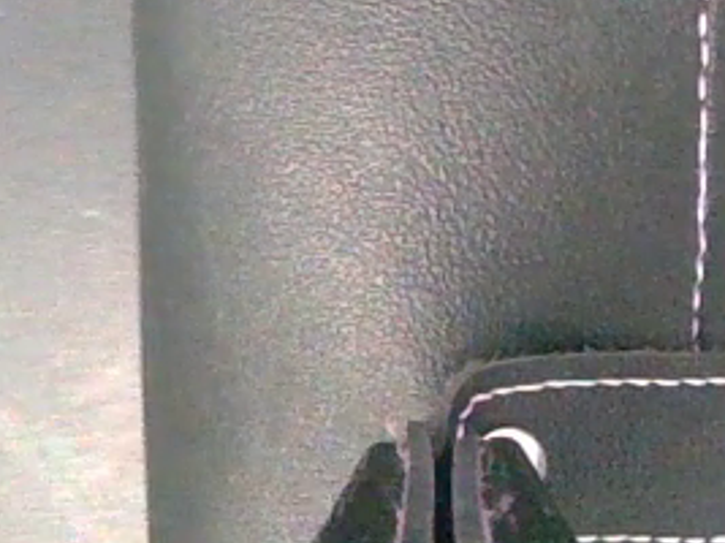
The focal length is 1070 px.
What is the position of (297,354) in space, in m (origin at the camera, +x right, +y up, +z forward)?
(-0.007, -0.008, 0.115)

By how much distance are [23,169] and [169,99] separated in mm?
93

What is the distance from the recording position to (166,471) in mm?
130

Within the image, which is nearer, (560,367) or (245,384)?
(560,367)

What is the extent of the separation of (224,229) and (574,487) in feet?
0.150

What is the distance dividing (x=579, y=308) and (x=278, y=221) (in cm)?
3.3

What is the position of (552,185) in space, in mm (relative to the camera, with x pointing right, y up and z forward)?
(18, 8, 101)

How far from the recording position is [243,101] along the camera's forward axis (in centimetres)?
11.3

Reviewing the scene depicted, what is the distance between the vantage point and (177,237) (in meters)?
0.122

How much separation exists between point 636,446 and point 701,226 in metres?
0.021

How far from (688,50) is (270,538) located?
68mm

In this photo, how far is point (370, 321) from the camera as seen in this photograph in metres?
0.110

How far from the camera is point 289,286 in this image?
11.4 centimetres

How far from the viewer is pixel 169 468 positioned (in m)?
0.130

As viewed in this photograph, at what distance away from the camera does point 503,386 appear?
98 mm

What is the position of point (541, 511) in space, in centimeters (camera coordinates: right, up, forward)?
(1.3, -1.7, 7.9)

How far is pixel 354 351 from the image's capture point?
11.2 cm

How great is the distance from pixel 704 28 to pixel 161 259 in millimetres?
66

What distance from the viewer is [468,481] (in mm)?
86
